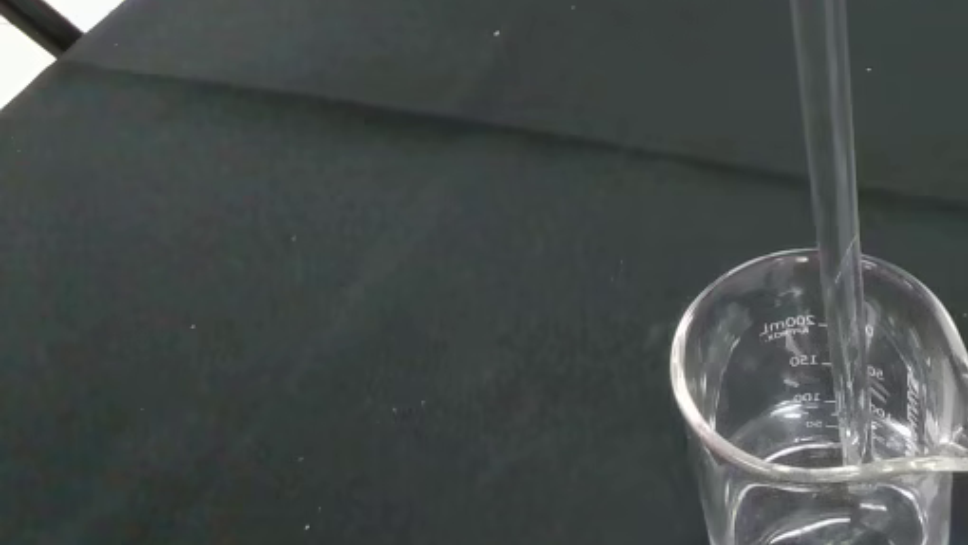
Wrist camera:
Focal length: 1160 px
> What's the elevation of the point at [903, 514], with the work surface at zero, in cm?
5.6 centimeters
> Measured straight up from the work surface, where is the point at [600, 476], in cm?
0.0 centimeters
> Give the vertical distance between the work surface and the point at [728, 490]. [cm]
7.8 centimeters
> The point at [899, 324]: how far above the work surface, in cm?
8.4 centimeters
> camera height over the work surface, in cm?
32.1 centimeters
